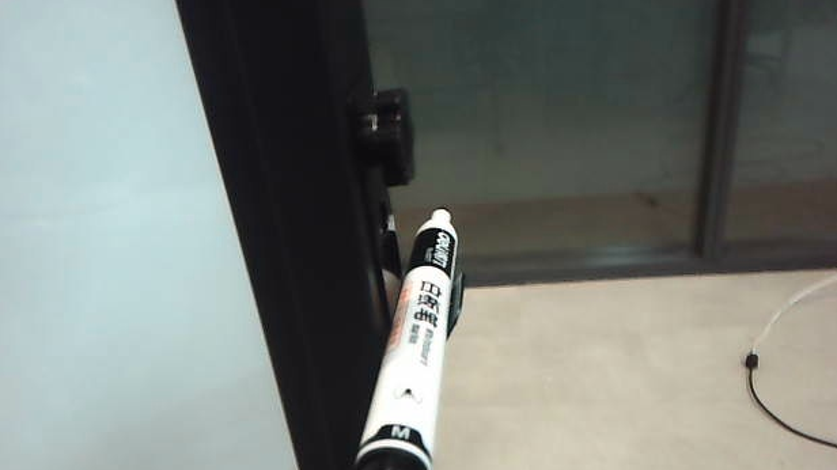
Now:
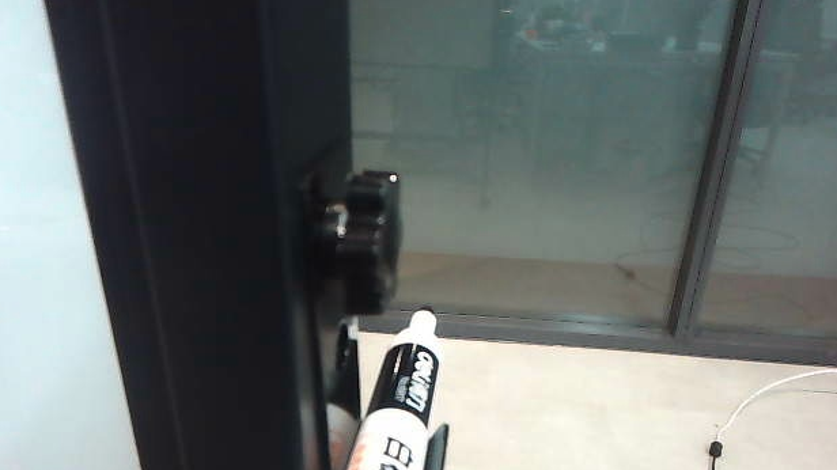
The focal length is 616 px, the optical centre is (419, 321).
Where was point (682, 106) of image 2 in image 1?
[687, 22]
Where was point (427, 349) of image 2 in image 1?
[445, 231]
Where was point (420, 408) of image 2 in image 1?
[443, 265]
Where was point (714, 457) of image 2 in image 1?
[750, 369]
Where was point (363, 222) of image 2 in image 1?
[387, 120]
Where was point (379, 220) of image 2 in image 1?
[398, 118]
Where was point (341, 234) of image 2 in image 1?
[375, 130]
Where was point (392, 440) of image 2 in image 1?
[425, 282]
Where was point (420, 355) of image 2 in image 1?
[440, 234]
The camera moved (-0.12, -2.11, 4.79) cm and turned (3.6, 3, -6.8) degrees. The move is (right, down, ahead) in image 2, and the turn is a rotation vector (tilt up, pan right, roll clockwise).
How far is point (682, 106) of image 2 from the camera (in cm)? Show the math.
Same point in image 1: (687, 22)
Lens distortion: small
Corrected for the turn = (687, 22) rotated by (-3.6, -3, 6.8) degrees = (673, 104)
Disparity in x = 673 - 682 = -9 px, too small to triangulate
Estimated depth: about 134.8 cm
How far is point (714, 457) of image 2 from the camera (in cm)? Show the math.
Same point in image 1: (750, 369)
Lens distortion: small
Corrected for the turn = (750, 369) rotated by (-3.6, -3, 6.8) degrees = (702, 443)
Disparity in y = 443 - 457 = -14 px
Pixels from centre = 443 - 321 = 122 px
Depth = (focal length * move down - pixels from centre * move ahead) / disparity = (616 * (-2.11) - 122 * 4.79) / (-14) = (-1299.76 - 584.38) / (-14) = -1884.14 / (-14) = 134.6 cm
